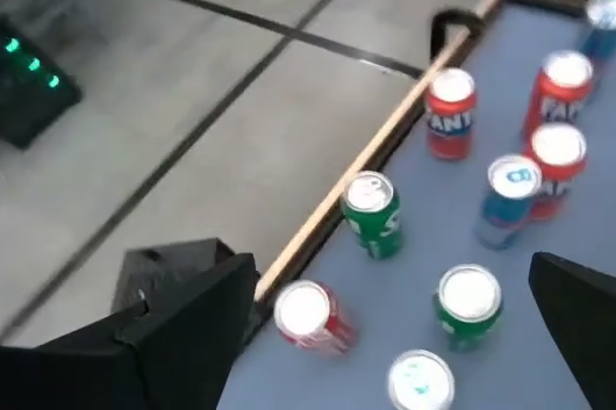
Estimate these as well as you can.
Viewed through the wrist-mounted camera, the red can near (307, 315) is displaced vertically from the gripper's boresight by 17.4 cm down.
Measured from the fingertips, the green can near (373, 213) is 30.1 cm away.
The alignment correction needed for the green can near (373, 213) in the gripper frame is 0.4 cm right and 9.4 cm down.
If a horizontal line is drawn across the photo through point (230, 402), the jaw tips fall above it.
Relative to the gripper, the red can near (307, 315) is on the left.
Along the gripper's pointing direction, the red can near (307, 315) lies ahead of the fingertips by 21.4 cm.
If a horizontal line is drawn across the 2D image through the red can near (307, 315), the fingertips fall above it.
